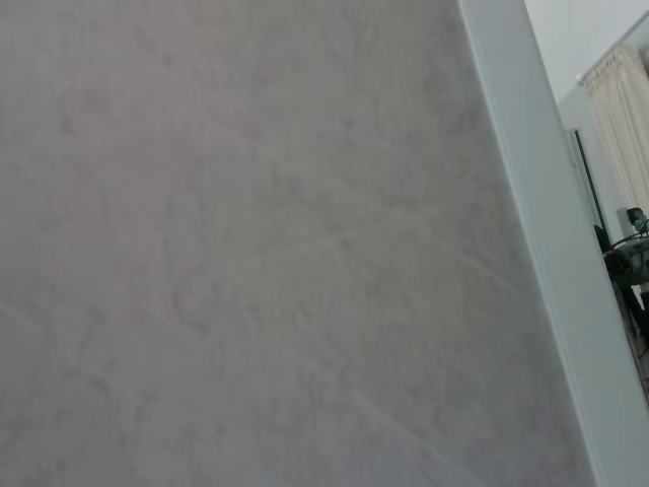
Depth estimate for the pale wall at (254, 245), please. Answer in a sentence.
The z-distance from the camera to the pale wall at (254, 245) is 55.3 centimeters.

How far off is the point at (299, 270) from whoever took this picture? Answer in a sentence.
Measured from the camera, the point at (299, 270) is 54.5 centimeters away.

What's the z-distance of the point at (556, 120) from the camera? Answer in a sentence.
The distance from the camera to the point at (556, 120) is 55.6 centimeters.

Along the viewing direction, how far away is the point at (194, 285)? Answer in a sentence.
Along the camera's viewing axis, the point at (194, 285) is 54.9 centimeters out.

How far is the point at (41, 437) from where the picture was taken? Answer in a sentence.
The z-distance from the camera to the point at (41, 437) is 53.4 centimeters.

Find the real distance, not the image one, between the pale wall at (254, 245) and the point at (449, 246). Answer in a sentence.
Measured point to point, the pale wall at (254, 245) and the point at (449, 246) are 17.5 centimeters apart.

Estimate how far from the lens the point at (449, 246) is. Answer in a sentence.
In camera coordinates, the point at (449, 246) has a depth of 54.3 centimeters.

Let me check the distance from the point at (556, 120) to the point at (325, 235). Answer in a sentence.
The distance of the point at (556, 120) from the point at (325, 235) is about 23.2 centimeters.

